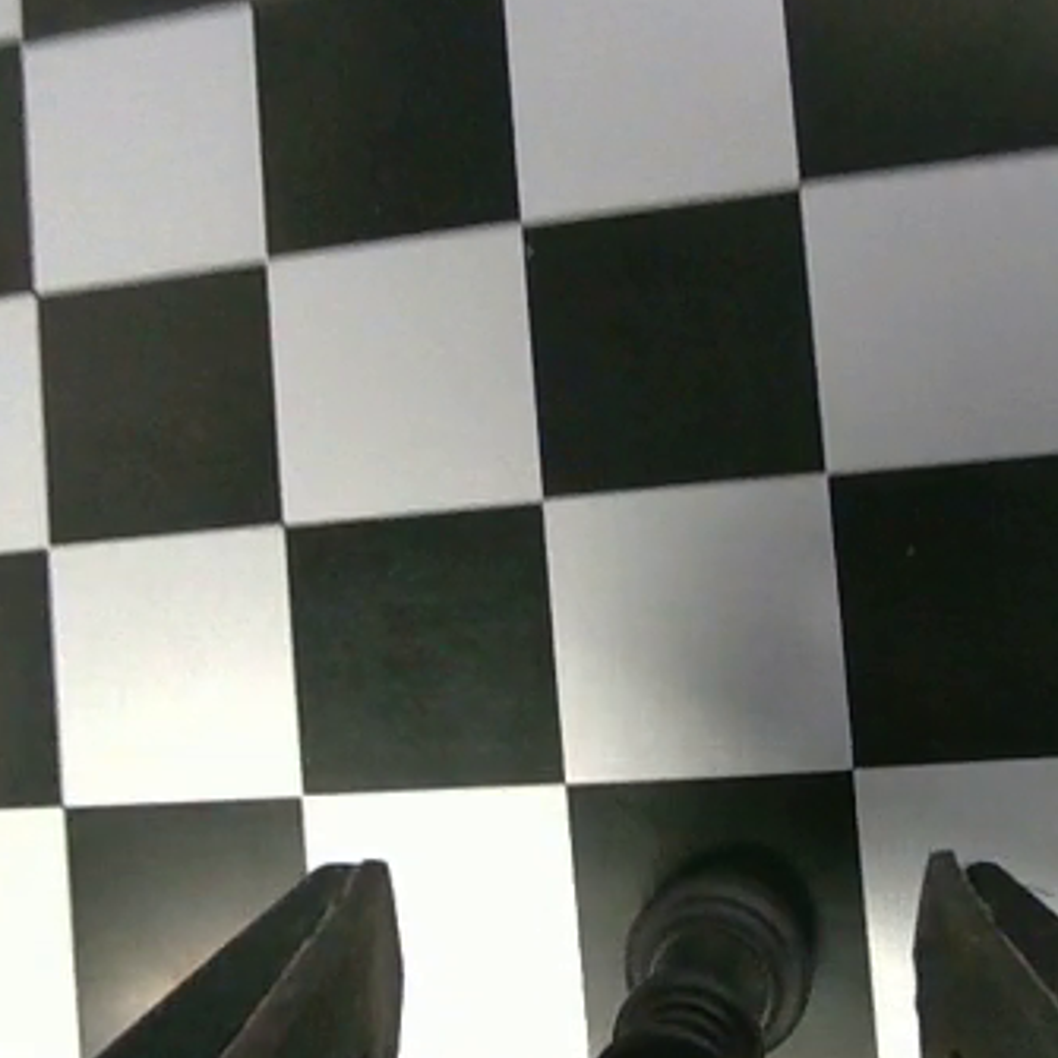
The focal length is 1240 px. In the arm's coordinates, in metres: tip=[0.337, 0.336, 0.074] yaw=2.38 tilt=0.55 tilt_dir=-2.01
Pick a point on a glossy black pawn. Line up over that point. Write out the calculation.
Glossy black pawn: at (721, 949)
Going straight down, the gripper lands at: (722, 841)
Error right in the image ≈ 0.001 m
Error up in the image ≈ -0.009 m
Image right, in the arm's axes = (cos(yaw), sin(yaw)) = (cos(2.38), sin(2.38)) = (-0.724, 0.690)
Image up, in the arm's axes = (-sin(yaw), cos(yaw)) = (-0.690, -0.724)
Move = error right * image right + error up * image up = 0.001 * (-0.724, 0.690) + (-0.009) * (-0.690, -0.724) = (0.005, 0.007) m
Goal = tip + move = (0.337, 0.336) + (0.005, 0.007) = (0.342, 0.343) m
Distance to move = sqrt(0.005^2 + 0.007^2) = 0.009 m
Lined up before moving (within 0.02 m)? 0.009 < 0.02, so yes
